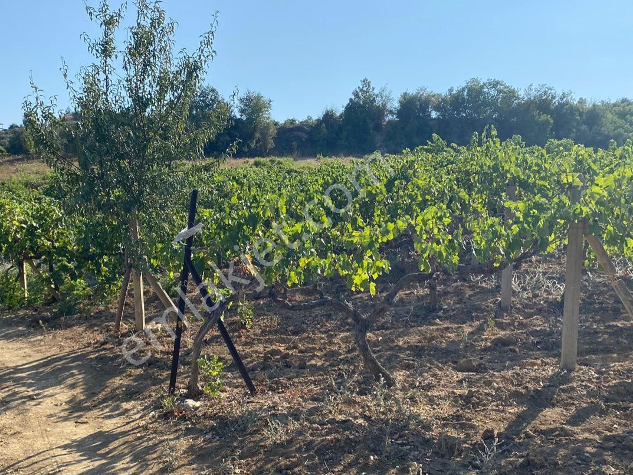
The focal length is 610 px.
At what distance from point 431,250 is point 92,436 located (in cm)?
376

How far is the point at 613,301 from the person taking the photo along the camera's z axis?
8.87 metres

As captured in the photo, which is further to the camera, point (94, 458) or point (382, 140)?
point (382, 140)

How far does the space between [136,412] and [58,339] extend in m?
3.53

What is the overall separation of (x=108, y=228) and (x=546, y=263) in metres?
7.98

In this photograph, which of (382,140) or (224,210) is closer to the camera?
(224,210)

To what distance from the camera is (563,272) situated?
10.9 meters

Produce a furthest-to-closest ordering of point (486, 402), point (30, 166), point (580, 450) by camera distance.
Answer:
point (30, 166), point (486, 402), point (580, 450)

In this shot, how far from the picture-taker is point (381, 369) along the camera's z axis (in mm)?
6013

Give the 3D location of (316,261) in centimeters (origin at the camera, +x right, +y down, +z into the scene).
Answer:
(-1, 23, 578)

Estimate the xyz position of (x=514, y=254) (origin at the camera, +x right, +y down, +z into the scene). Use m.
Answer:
(1.97, 0.18, 6.29)

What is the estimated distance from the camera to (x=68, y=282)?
10.3m

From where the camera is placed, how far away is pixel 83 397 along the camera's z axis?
21.4 feet

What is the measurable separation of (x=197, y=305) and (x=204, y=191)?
122 inches

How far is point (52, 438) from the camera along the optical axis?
5437mm

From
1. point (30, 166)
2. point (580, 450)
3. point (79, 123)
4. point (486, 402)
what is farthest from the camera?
point (30, 166)

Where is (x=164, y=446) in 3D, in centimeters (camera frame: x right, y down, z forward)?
(-134, 185, 518)

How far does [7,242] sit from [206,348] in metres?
4.81

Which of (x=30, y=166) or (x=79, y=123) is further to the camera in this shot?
(x=30, y=166)

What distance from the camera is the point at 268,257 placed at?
631 cm

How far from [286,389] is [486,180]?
513 cm

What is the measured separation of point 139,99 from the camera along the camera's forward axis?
24.3ft

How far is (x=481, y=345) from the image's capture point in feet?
24.3
